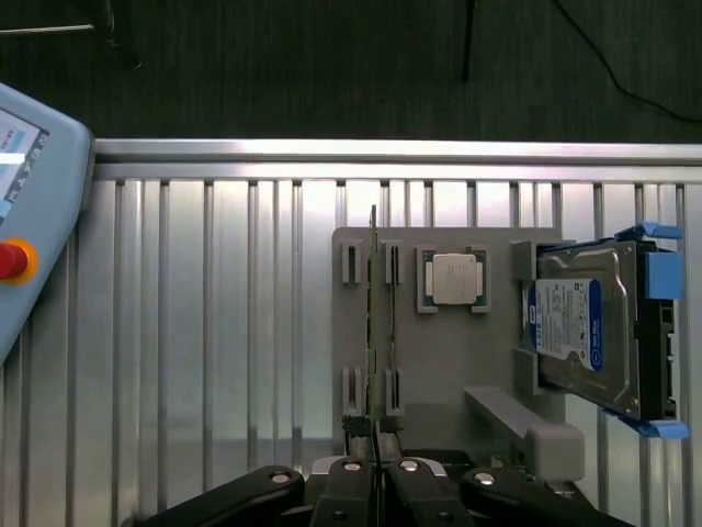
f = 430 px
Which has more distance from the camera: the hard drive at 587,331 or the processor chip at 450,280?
The processor chip is the farther one.

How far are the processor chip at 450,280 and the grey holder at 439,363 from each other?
That's roughly 7.5 centimetres.

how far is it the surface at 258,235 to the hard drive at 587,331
Roughly 27.1 centimetres.

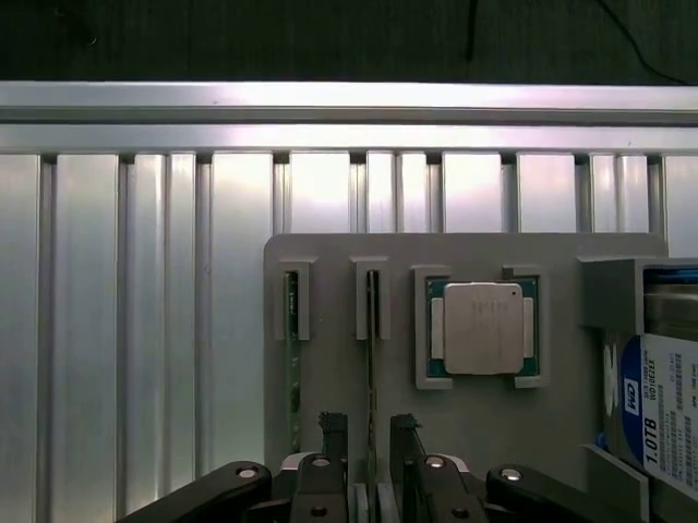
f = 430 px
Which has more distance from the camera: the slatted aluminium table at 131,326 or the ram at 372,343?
The slatted aluminium table is the farther one.

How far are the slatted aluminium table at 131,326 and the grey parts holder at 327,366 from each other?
That's roughly 10.2 centimetres.

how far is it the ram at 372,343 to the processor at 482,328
Roughly 5.5 centimetres.

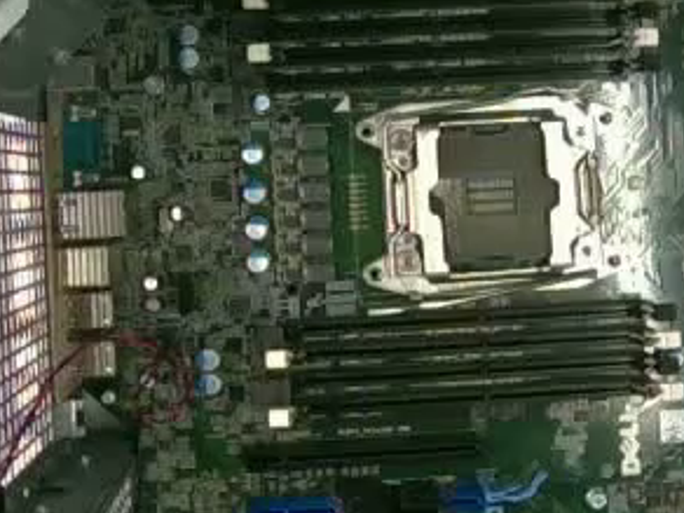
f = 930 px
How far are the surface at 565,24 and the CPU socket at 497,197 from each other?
That's roughly 7.3 centimetres.

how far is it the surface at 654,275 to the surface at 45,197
Roughly 23.4 centimetres.

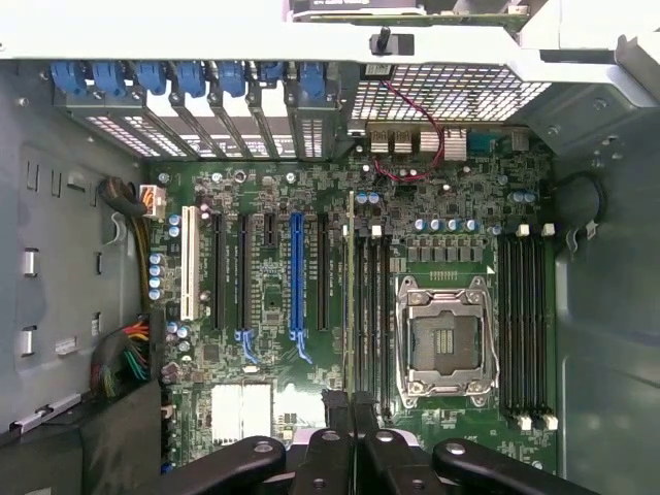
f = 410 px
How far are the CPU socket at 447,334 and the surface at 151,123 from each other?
That's roughly 25.7 centimetres.

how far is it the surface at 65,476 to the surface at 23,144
Roughly 16.1 centimetres.

